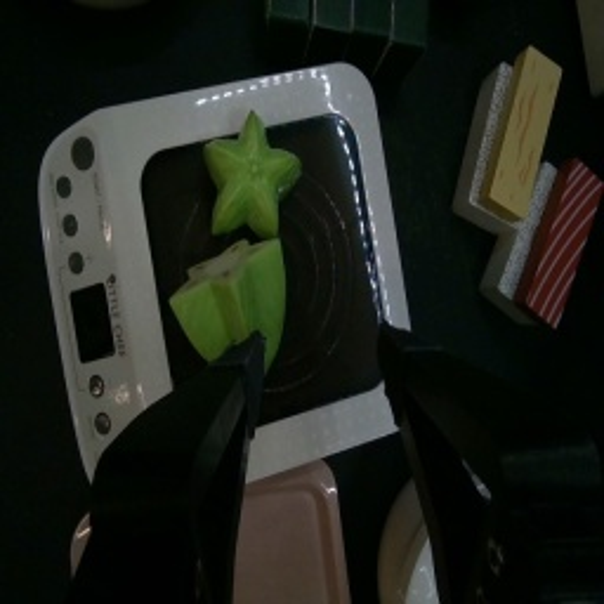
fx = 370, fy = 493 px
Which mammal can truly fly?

The bat

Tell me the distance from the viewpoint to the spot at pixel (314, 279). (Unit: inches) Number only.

7.9

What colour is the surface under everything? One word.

Black

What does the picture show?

A dark gripper reaches over a white toy cooktop holding two green star fruit pieces, with toy sushi and a pink tray nearby.

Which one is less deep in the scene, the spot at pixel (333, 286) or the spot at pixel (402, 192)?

spot at pixel (333, 286)

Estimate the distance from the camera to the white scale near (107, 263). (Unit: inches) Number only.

7.3

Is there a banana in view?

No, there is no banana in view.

